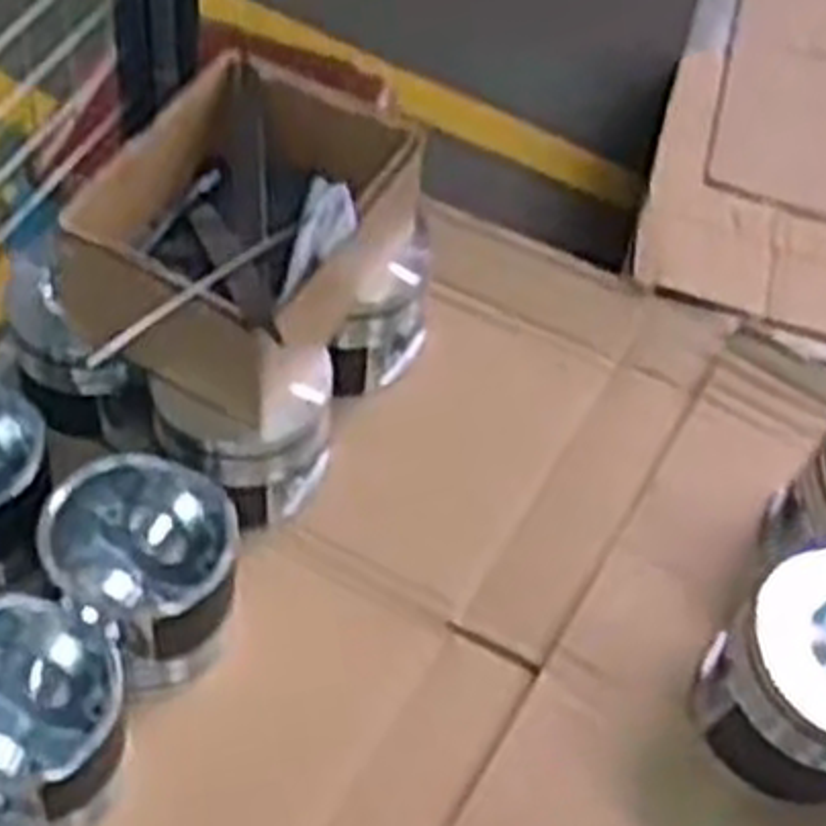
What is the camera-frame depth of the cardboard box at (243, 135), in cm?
95.4
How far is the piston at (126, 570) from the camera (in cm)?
90.9
